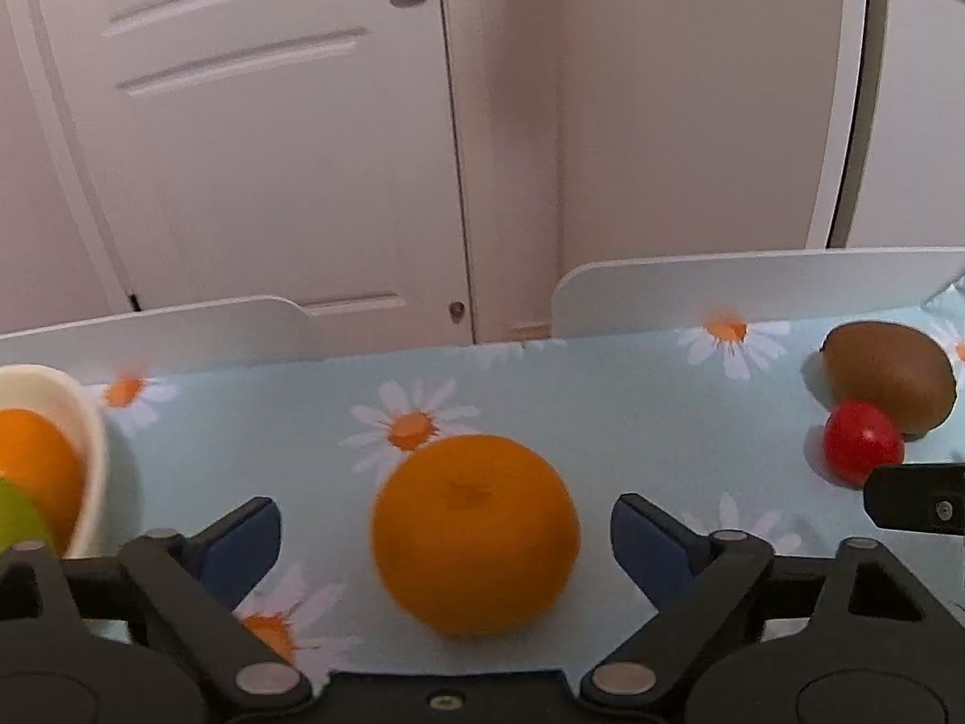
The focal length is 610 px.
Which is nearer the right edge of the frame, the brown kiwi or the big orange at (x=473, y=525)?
the brown kiwi

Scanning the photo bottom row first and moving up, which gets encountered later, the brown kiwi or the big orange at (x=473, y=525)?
the brown kiwi

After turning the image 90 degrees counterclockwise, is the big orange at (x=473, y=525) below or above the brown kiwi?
below

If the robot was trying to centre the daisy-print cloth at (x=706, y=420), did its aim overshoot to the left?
yes

